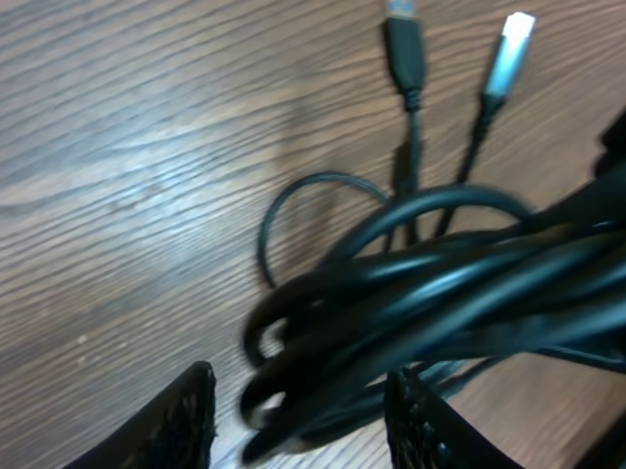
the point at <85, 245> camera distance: 8.5 in
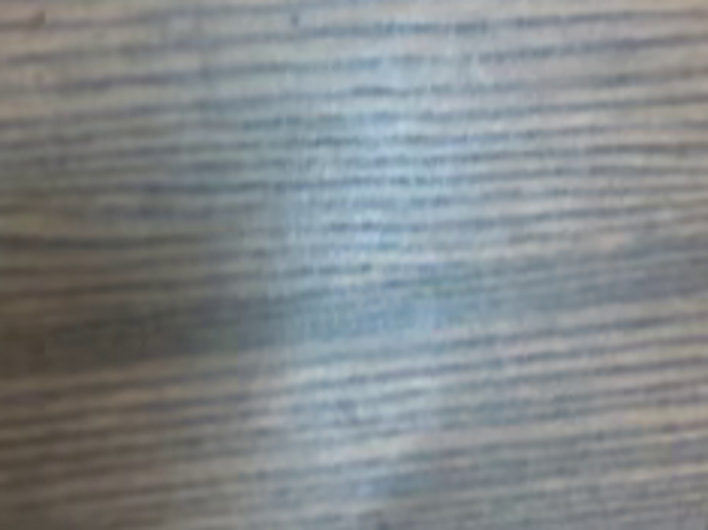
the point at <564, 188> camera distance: 7.1 in
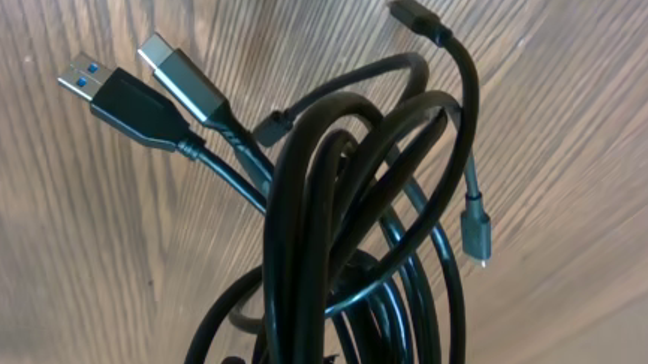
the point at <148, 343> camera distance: 18.8 in
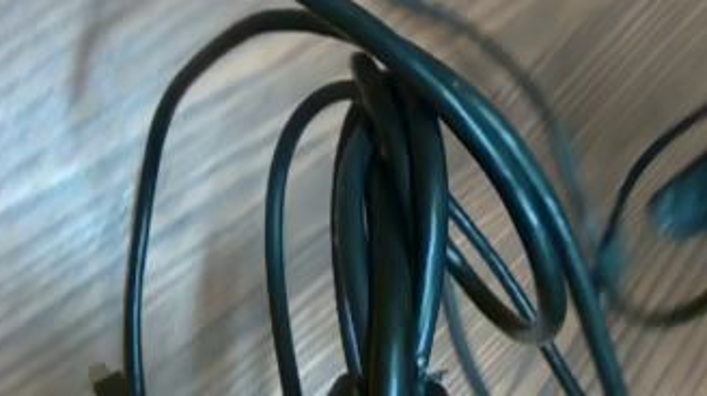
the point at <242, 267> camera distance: 9.8 in
